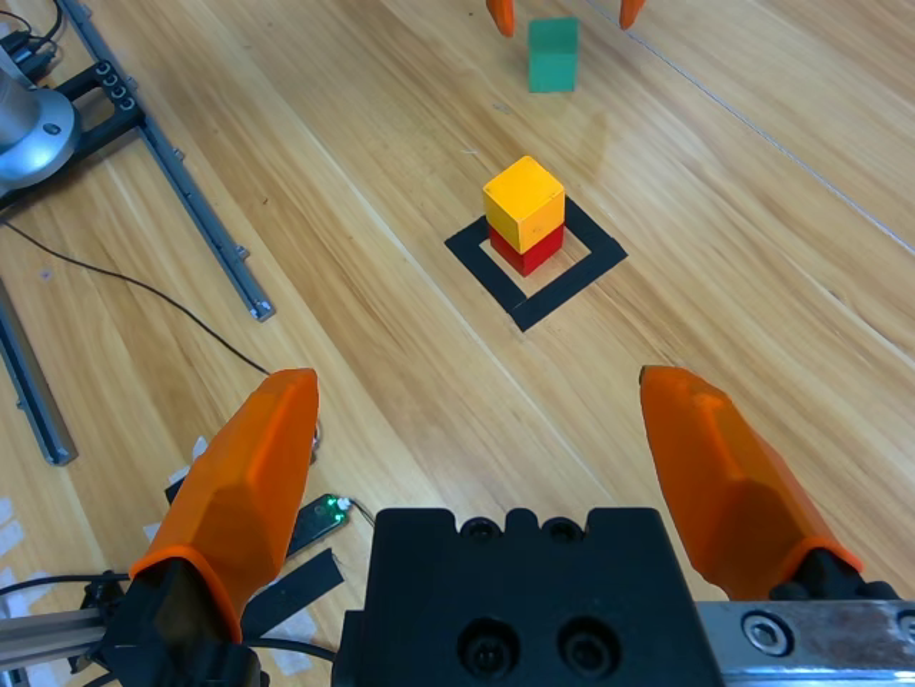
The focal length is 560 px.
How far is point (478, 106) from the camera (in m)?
0.50
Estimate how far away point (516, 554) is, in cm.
7.6
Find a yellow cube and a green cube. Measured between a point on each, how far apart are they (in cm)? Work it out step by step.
Yellow cube: pixel (525, 201), depth ≈ 36.5 cm
Green cube: pixel (551, 39), depth ≈ 45.9 cm
Gap across the image ≈ 16.4 cm
Depth gap = 45.9 - 36.5 = 9.4 cm
Distance = sqrt(gap across the image^2 + depth gap^2) = sqrt(16.4^2 + 9.4^2) = 18.9 cm
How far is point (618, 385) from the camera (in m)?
0.40
